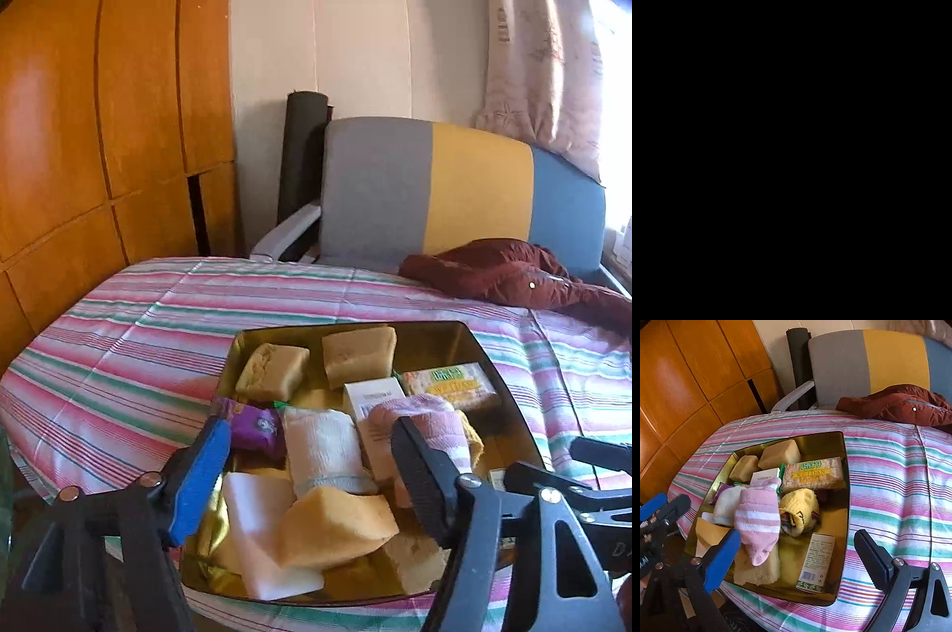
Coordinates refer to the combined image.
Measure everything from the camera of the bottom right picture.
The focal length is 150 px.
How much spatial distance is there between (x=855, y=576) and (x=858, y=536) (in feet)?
0.32

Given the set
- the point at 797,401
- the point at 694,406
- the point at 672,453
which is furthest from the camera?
the point at 797,401

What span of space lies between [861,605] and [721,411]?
112.6 cm

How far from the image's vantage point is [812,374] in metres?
0.90

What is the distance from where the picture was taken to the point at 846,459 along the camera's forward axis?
206 mm

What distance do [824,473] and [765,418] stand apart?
45.2 centimetres

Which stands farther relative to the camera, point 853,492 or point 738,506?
point 853,492

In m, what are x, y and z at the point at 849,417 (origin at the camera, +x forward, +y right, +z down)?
(0.377, 0.151, -0.167)

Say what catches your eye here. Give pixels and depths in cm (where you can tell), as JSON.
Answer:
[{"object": "maroon jacket", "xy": [918, 409]}, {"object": "gold metal tray", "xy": [822, 440], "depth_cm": 28.6}, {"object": "pink striped sock", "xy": [759, 519], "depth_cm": 14.9}, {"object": "white box", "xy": [815, 562]}, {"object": "yellow cloth", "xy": [800, 507], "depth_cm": 17.9}, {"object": "cracker pack", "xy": [812, 474], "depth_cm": 21.4}]

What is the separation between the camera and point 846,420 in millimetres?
373

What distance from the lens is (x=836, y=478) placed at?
0.20 metres

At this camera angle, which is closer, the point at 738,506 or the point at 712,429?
the point at 738,506

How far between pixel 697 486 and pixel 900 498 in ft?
1.78

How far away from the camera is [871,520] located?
18.6 centimetres

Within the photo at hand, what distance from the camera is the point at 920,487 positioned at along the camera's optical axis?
185mm

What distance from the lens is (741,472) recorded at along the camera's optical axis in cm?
30.6

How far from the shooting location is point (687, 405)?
2.075 ft

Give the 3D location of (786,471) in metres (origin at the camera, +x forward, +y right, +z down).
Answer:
(0.235, -0.015, -0.007)
